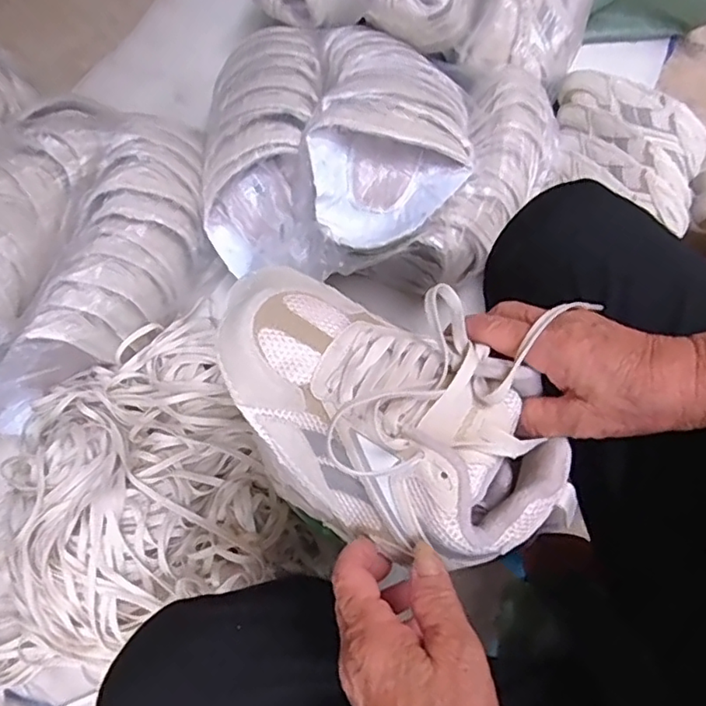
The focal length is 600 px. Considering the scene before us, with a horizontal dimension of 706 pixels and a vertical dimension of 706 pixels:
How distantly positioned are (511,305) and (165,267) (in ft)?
1.640

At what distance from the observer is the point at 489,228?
69.6 centimetres

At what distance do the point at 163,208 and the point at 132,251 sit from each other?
7.1cm

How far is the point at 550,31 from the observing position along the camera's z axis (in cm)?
83.1

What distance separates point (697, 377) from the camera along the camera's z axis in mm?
297

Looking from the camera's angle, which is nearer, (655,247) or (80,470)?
(655,247)

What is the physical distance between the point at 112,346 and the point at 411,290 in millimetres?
381

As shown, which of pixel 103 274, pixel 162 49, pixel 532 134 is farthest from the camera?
pixel 162 49

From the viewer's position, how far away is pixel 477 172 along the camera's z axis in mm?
696

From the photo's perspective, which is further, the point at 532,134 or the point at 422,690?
the point at 532,134

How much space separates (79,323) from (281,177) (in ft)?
0.981

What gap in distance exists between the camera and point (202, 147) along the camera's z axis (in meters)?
0.801

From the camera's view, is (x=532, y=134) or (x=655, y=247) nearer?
(x=655, y=247)

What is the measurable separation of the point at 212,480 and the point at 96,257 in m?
0.285

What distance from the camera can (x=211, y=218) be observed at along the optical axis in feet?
2.539

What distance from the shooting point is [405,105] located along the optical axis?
699mm

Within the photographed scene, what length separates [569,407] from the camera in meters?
0.322

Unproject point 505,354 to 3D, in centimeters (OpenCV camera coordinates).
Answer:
(8.6, 0.1, 33.9)

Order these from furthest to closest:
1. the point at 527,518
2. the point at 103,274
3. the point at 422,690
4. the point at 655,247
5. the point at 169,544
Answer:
the point at 103,274 > the point at 169,544 > the point at 655,247 > the point at 527,518 > the point at 422,690

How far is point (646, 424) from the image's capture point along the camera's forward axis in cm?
30.9

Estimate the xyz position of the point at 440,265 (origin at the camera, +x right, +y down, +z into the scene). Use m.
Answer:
(0.101, -0.101, 0.689)

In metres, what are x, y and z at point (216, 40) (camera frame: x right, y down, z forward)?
(-0.225, -0.516, 0.987)

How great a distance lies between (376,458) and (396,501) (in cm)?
2.5
